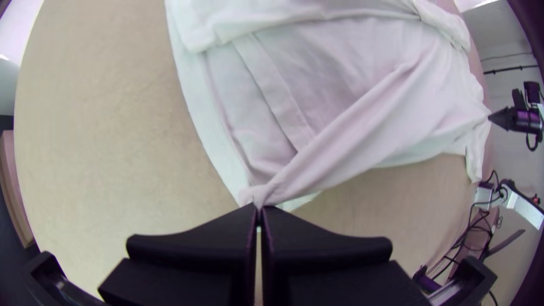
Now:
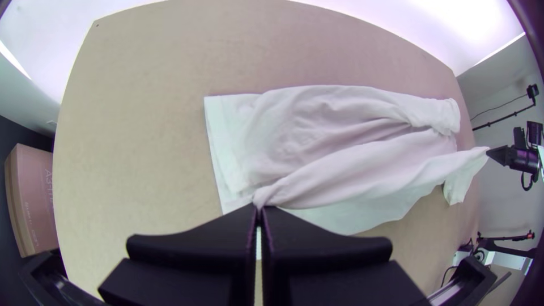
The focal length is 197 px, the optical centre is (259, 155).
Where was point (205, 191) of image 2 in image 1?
[157, 63]
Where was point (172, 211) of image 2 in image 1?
[116, 99]
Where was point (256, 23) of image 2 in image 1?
out of view
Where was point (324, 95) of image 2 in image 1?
out of view
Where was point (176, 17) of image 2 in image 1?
out of view
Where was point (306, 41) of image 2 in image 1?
out of view
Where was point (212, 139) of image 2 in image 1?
[169, 6]
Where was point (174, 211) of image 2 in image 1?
[118, 99]
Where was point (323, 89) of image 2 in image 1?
out of view
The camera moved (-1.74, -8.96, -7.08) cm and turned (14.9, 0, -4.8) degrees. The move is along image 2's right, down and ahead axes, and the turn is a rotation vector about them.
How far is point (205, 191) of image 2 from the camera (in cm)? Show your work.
In image 1: (157, 63)
Lens distortion: too large to triangulate
Estimated depth ≈ 22.2 cm
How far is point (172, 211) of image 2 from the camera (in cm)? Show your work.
In image 1: (116, 99)
Lens distortion: too large to triangulate
Estimated depth ≈ 21.1 cm
